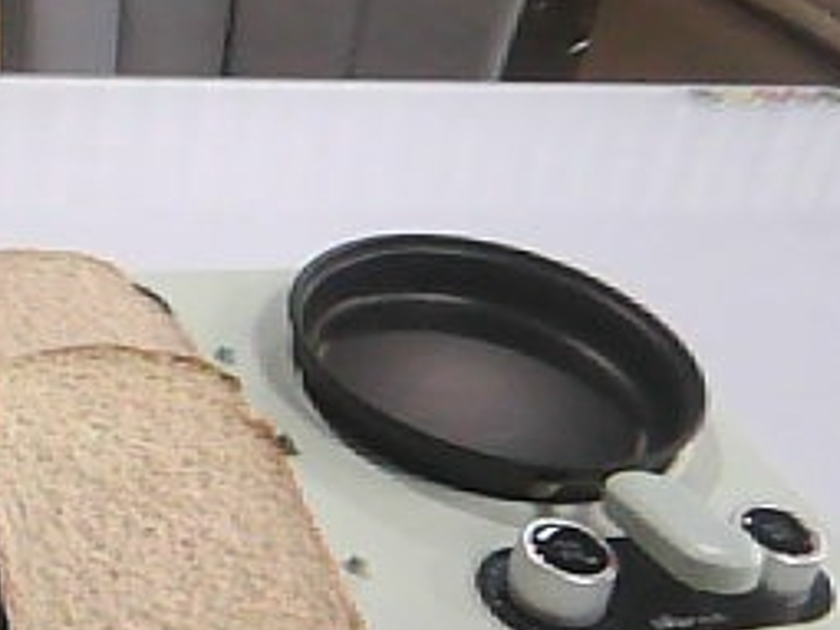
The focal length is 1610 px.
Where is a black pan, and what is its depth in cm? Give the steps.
Pixel: (482, 364)
Edge pixels: (292, 312), (697, 428)
Apparent size = √((697 − 292)² + (428 − 312)²) = 421 px
Physical size ≈ 15.8 cm
Depth = focal length × physical size ÷ apparent size = 1610 × 15.8 ÷ 421 = 60.4 cm
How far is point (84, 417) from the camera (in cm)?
52.1
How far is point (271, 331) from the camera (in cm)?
64.0
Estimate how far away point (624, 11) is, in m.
1.974
